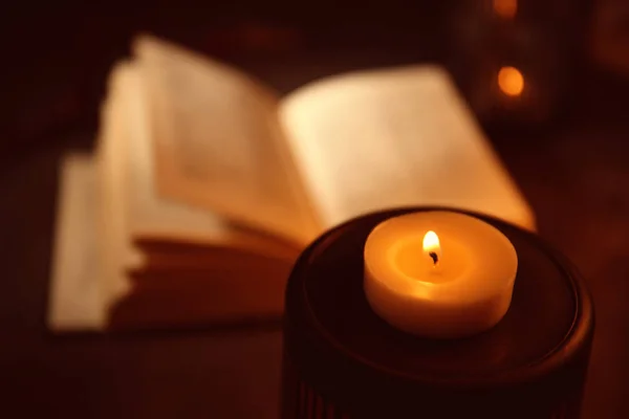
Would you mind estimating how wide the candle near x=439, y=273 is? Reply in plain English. Probably around 4.0 cm.
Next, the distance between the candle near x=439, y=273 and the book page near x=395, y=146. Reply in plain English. Somewhere around 25.5 cm.
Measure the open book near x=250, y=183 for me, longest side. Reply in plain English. Best guess, 18.2 cm.
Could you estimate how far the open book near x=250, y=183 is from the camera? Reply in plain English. About 57.8 cm.
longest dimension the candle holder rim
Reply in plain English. Around 8.0 cm long.
